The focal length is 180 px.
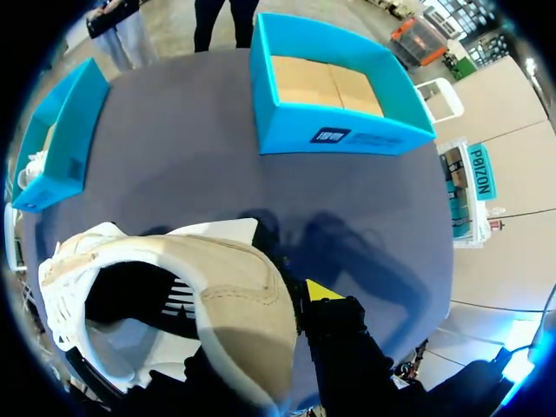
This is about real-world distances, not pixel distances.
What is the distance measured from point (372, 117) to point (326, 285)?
0.977 feet

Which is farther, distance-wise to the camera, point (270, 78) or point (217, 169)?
point (217, 169)

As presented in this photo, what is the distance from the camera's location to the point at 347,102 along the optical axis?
0.383m

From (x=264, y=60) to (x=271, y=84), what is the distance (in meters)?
0.060

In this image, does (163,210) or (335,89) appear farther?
(335,89)

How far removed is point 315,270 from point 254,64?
427 mm

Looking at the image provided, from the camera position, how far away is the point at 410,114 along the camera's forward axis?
0.337m

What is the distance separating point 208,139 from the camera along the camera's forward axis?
0.287 metres

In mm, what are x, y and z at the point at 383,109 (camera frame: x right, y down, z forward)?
(268, -297, 414)

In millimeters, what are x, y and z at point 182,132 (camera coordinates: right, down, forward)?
(-201, -151, 273)

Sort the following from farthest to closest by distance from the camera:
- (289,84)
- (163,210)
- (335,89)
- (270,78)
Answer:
(335,89), (289,84), (163,210), (270,78)

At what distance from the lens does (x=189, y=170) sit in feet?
0.897

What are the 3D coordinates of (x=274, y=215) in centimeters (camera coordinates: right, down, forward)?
(-2.7, 0.3, 30.9)

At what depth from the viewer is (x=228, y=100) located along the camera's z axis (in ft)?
0.997

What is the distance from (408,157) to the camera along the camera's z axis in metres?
0.435

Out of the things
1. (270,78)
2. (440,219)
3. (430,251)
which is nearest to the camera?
(270,78)

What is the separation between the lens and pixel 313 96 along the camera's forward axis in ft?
1.159

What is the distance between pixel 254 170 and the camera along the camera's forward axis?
306 millimetres

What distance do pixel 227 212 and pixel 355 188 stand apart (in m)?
0.256

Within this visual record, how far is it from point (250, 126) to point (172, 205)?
20.1 cm

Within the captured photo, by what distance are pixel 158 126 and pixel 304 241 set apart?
0.362m

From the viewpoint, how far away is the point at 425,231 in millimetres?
429

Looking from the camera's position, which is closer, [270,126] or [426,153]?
[270,126]
